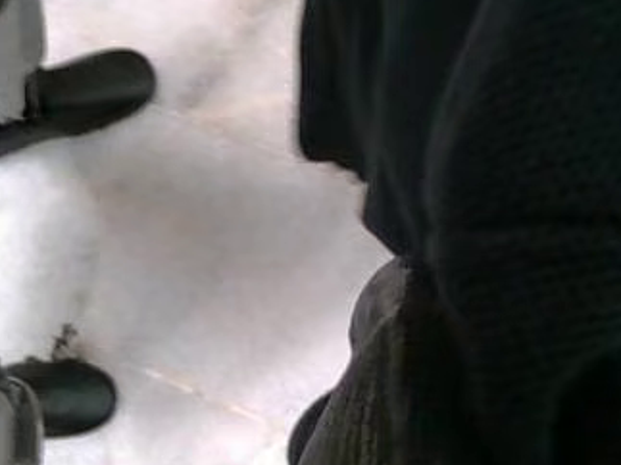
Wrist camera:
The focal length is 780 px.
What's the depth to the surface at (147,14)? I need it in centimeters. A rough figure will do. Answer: approximately 75 cm
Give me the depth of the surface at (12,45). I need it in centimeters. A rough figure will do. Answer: approximately 50 cm
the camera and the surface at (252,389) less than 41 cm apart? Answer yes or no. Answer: no
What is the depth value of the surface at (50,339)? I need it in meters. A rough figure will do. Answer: approximately 0.70 m
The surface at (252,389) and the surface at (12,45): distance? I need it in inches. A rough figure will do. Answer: approximately 14 in
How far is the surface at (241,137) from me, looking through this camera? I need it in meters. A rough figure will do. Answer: approximately 0.74 m
